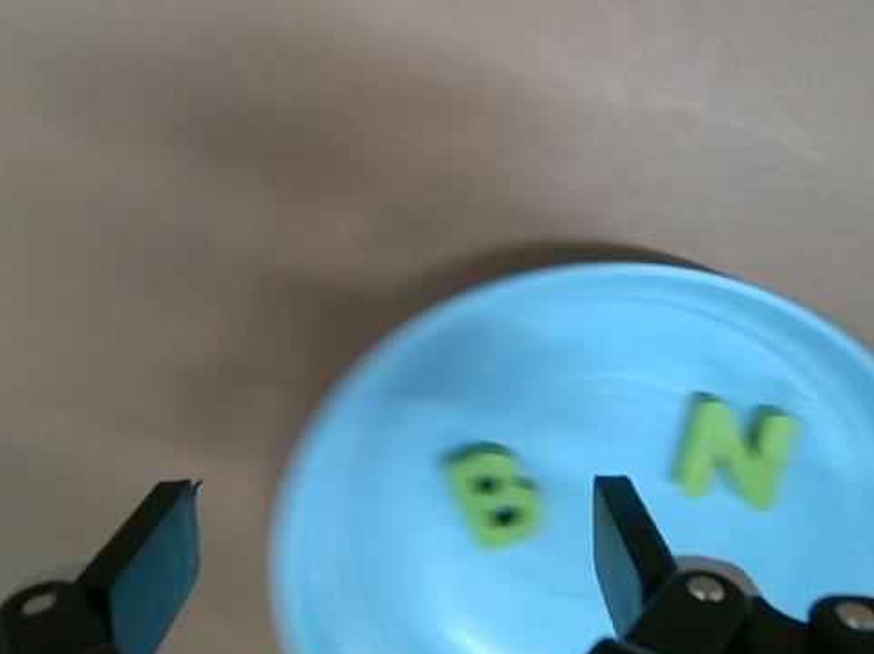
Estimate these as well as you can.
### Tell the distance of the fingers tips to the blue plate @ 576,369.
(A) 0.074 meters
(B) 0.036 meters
(A) 0.074 meters

